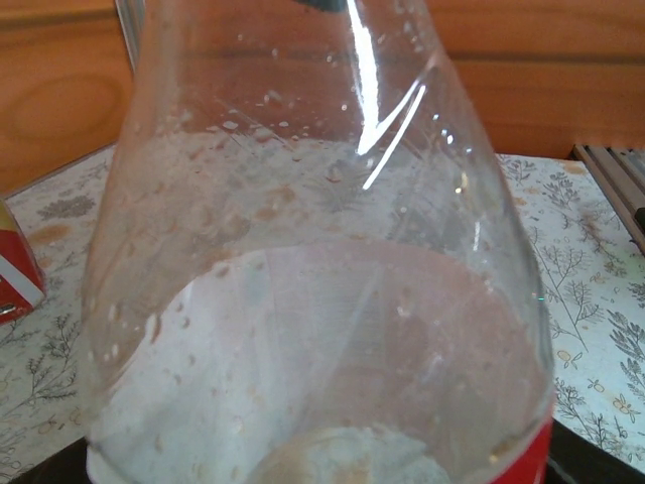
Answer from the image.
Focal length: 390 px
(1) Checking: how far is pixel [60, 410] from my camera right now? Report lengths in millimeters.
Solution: About 240 millimeters.
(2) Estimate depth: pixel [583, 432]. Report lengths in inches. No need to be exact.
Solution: About 9 inches.
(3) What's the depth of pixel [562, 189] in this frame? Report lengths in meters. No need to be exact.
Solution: About 0.48 meters.
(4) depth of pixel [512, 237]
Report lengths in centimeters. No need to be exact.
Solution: About 39 centimeters.
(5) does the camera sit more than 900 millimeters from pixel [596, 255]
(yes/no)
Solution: No.
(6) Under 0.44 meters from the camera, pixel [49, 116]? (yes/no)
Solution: No.
